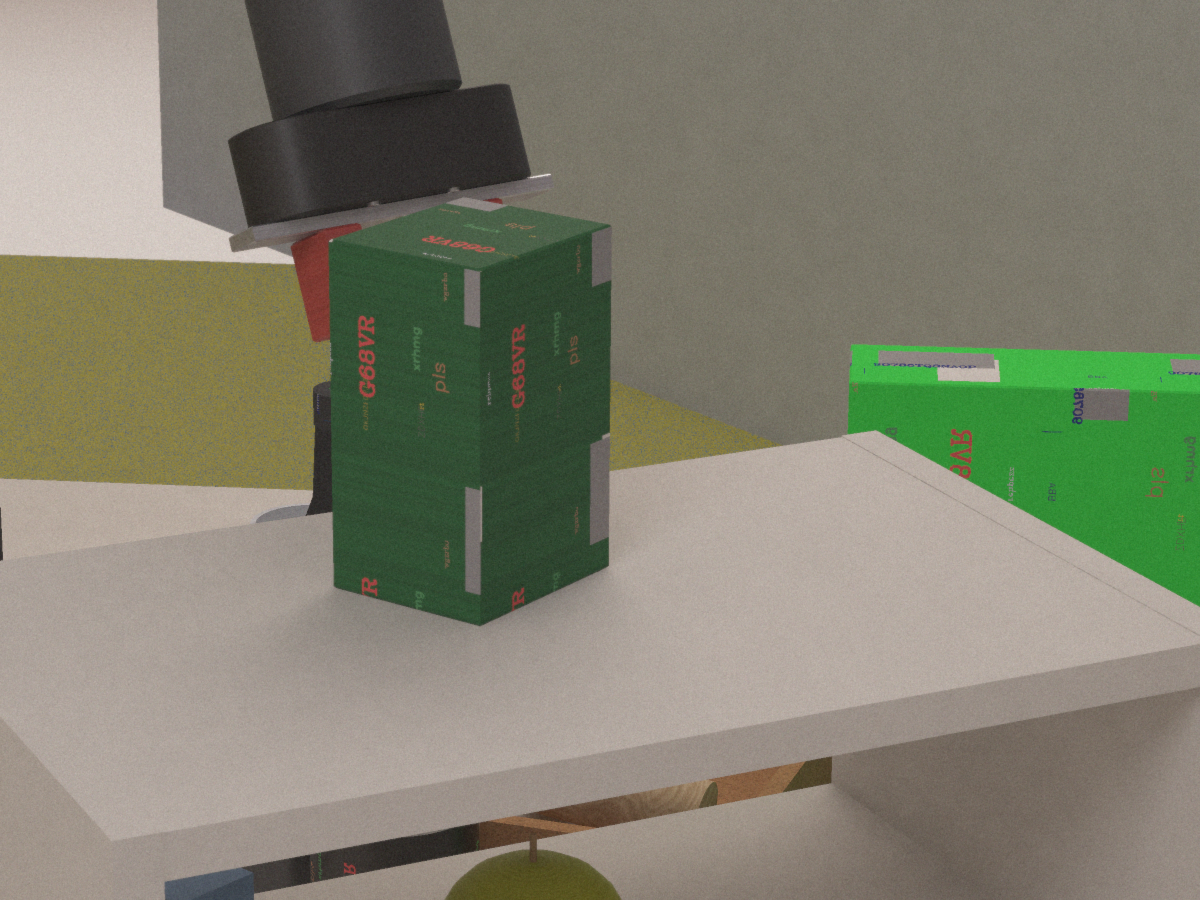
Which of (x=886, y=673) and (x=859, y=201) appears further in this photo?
(x=859, y=201)

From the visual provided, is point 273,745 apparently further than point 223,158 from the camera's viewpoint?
No

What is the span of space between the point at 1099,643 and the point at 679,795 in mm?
474

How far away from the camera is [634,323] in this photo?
5.744 metres

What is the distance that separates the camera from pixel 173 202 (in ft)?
22.291

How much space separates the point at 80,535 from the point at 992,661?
1.136 meters

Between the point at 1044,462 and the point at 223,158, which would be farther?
the point at 223,158

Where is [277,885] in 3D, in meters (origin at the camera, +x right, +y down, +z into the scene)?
(-0.153, 0.207, 1.776)

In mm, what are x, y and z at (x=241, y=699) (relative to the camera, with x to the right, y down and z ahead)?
(-115, 80, 1195)

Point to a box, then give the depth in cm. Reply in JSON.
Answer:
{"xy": [470, 407], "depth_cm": 123.7}

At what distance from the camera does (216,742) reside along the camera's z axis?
3.807 feet

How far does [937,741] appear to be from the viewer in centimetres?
142.5

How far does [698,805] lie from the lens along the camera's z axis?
1.690 metres

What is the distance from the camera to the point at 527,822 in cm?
168.3

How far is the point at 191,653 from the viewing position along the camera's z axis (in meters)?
1.233

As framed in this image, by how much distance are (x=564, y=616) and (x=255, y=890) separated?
1.788ft

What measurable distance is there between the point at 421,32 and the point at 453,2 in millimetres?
4632

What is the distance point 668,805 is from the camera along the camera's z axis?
1693 millimetres
